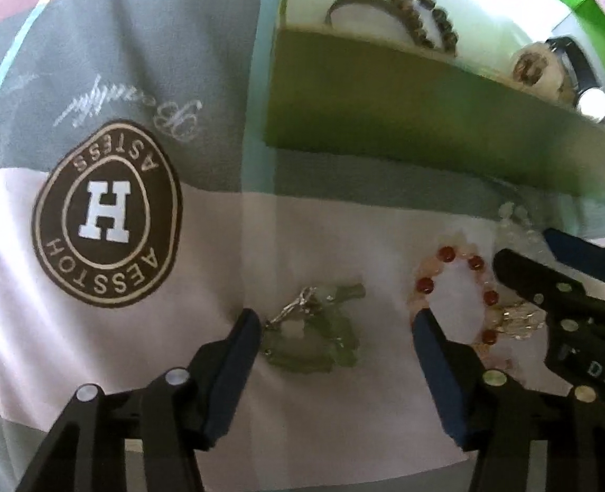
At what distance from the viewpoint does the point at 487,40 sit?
18.0 centimetres

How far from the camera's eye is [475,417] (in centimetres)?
6.0

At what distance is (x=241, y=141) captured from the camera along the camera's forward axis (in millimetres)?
139

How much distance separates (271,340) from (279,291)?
0.78 inches

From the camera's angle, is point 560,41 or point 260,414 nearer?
point 260,414

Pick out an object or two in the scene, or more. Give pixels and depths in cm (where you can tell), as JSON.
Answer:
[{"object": "green stone bracelet", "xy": [315, 330]}, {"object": "round dark logo", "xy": [109, 213], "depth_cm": 12.5}, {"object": "patterned cloth", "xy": [125, 345], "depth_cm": 11.7}]

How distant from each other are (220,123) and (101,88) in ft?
0.240

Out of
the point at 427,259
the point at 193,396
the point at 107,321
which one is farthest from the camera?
the point at 427,259

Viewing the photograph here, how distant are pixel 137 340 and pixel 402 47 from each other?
0.459 ft

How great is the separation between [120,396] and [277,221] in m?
0.091

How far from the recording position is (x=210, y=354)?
0.293 feet

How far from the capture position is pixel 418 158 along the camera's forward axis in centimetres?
14.3

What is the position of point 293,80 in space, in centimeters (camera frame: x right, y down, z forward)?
(-0.4, -5.1, 9.2)

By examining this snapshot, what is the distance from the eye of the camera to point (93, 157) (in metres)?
0.128

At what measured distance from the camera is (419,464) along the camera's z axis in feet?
0.403

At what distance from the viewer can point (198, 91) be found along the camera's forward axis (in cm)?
14.1

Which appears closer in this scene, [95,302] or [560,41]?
[95,302]

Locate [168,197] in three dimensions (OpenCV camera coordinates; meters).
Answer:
(-0.057, -0.020, 0.128)
